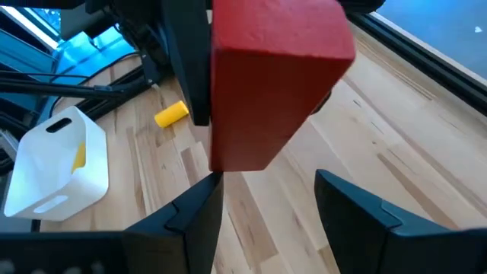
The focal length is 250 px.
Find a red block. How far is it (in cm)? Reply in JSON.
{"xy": [283, 52], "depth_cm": 4.9}
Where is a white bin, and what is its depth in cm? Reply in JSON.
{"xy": [48, 153], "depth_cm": 51.9}
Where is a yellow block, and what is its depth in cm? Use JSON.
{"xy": [176, 111], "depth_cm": 48.3}
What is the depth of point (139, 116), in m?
0.545
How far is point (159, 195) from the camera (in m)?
0.422
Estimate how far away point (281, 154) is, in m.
0.387
